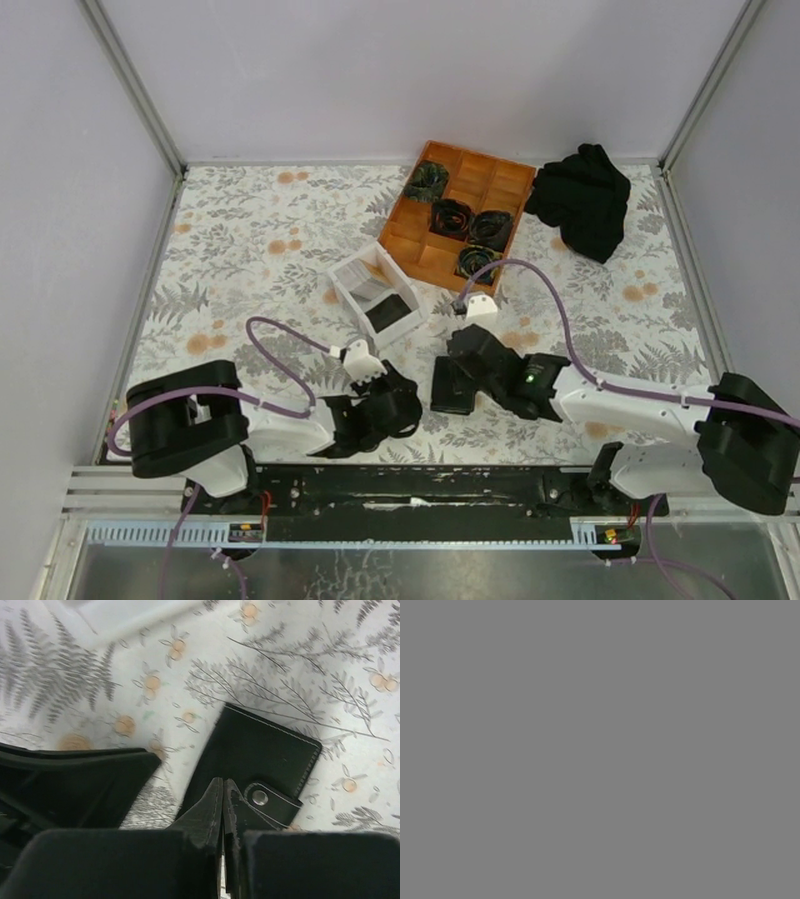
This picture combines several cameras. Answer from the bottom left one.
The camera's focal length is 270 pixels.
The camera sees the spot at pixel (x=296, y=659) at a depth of 19cm.
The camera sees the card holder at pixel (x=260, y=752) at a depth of 19cm.
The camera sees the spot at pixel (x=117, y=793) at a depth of 19cm.
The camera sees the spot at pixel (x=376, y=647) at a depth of 18cm.
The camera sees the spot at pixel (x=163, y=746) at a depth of 23cm.
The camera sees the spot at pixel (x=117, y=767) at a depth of 19cm.
